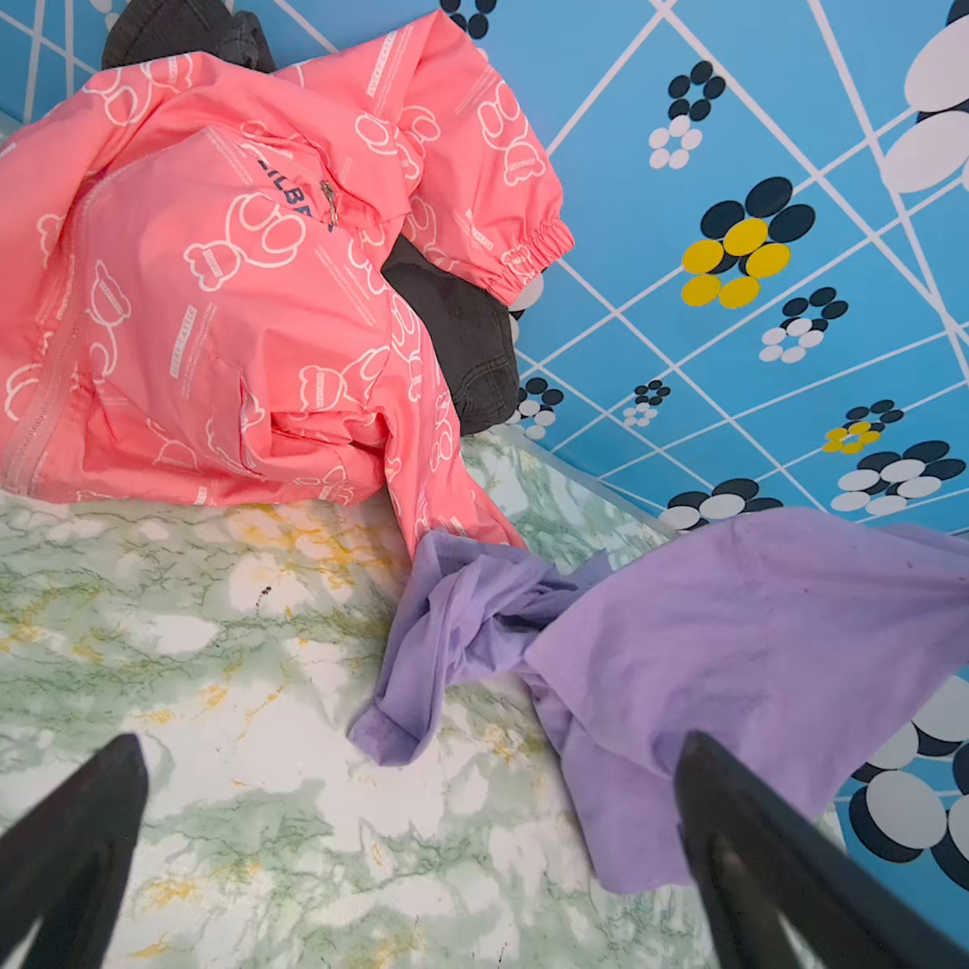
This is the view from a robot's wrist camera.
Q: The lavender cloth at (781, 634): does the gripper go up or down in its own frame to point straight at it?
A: Move down.
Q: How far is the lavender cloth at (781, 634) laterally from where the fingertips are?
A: My estimate is 24.7 cm to the right.
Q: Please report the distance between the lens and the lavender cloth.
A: Looks like 35.3 cm.
